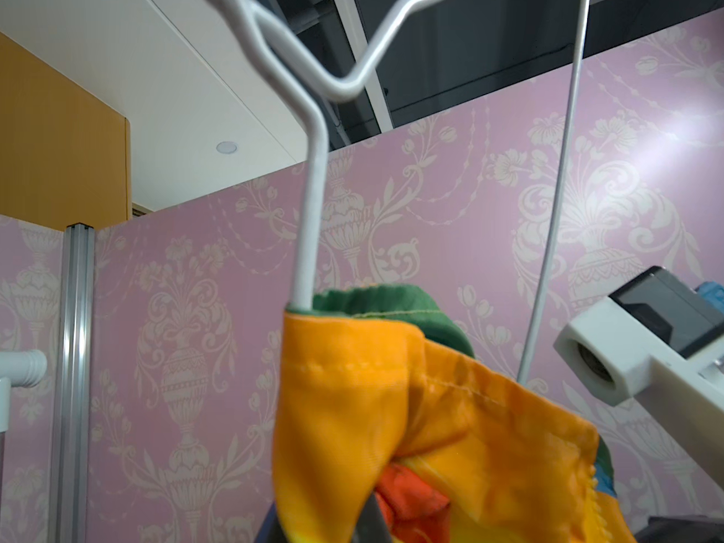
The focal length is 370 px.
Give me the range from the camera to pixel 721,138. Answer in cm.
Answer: approx. 43.4 cm
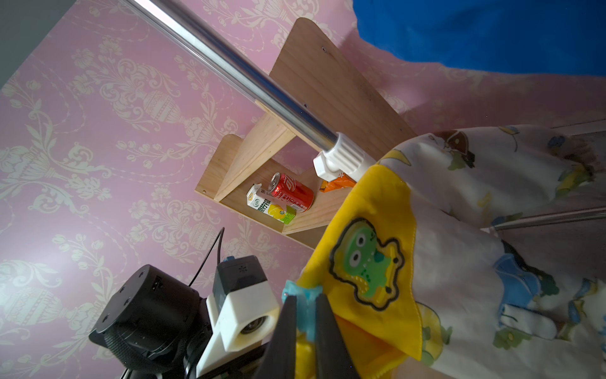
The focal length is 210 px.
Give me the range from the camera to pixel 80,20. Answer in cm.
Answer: approx. 55.1 cm
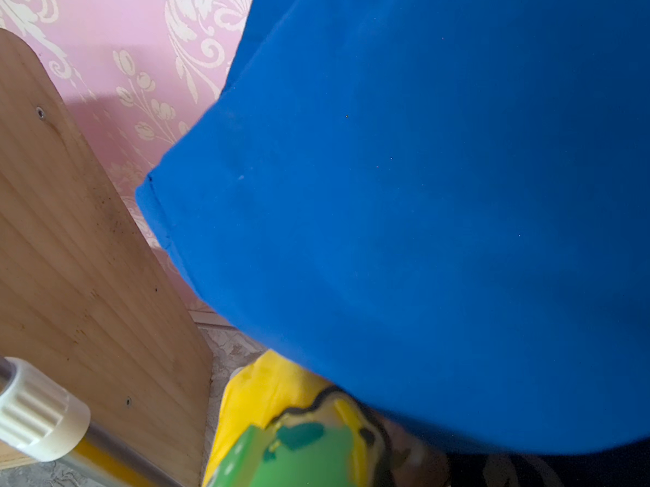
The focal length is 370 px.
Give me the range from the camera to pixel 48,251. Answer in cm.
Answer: approx. 29.3 cm
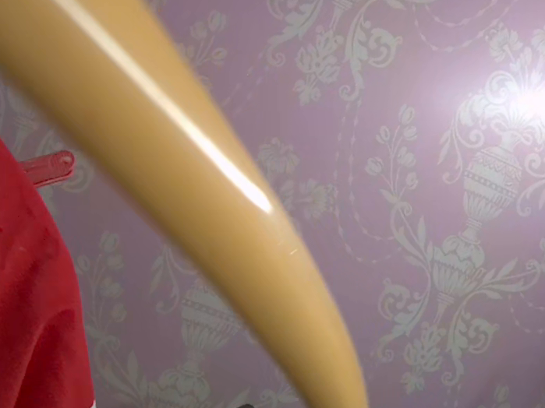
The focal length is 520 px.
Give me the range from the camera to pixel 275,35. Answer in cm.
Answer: approx. 63.9 cm
